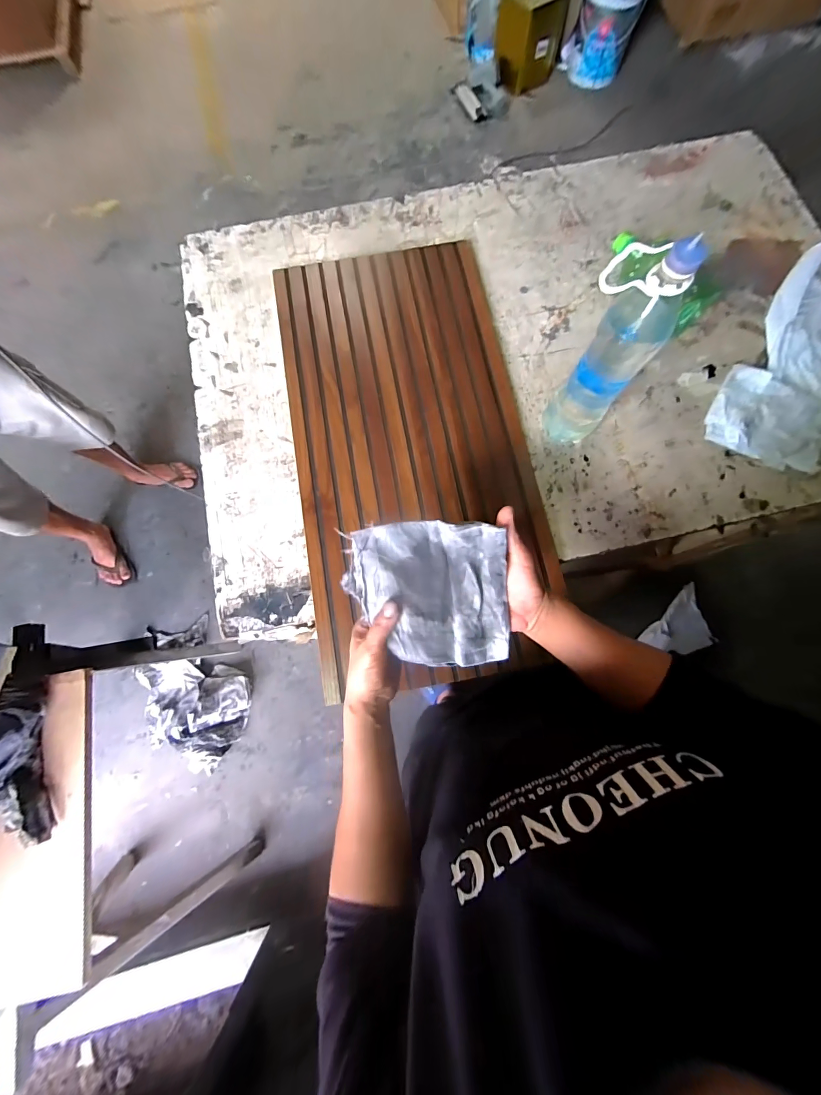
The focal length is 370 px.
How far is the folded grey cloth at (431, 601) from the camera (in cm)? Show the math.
Opposite edges: (343, 589), (507, 589)
Real span: about 17.1 cm
Apparent span = 507 - 343 = 164 px
Distance = focal length * real span / apparent span = 370 * 17.1 / 164 = 38.6 cm
